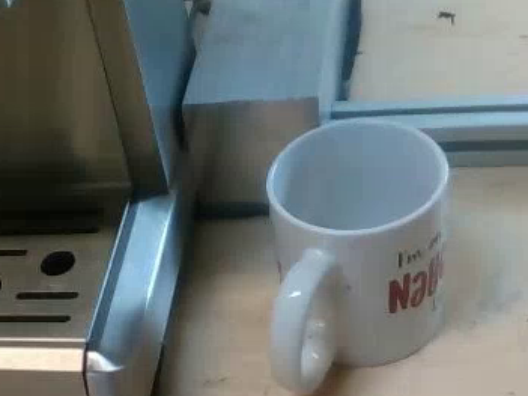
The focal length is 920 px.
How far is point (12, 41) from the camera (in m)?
0.461
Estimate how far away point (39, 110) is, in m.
0.489
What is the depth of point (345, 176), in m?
0.465
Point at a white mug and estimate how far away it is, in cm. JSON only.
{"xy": [357, 187], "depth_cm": 46.9}
